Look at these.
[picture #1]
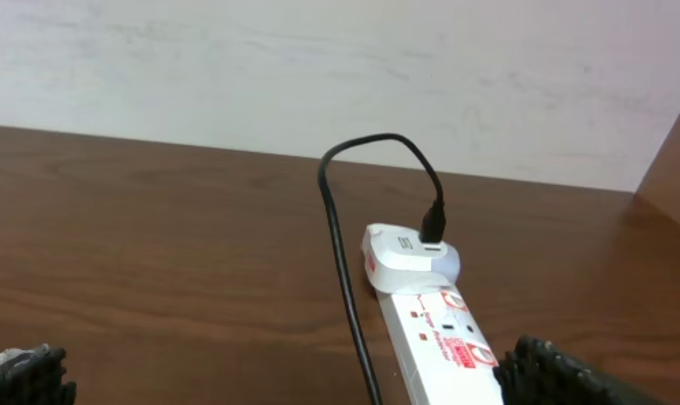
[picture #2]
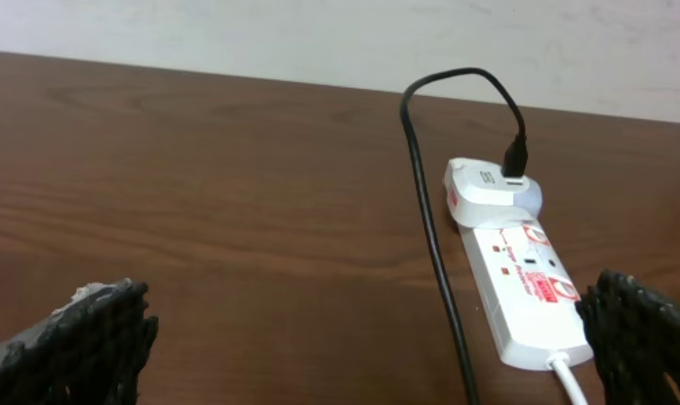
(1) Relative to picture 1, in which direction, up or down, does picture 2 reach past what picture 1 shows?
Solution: Down.
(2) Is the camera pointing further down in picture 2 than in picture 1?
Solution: Yes.
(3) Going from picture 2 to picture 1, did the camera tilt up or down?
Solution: Up.
